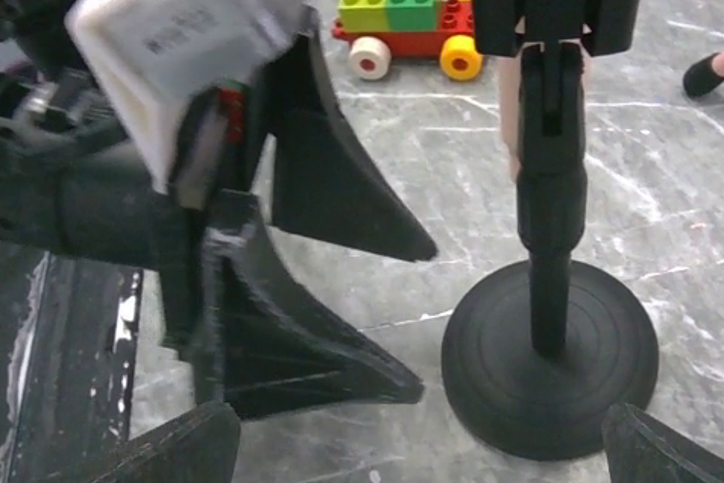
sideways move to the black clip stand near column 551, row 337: 6 cm to the right
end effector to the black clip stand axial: 12 cm
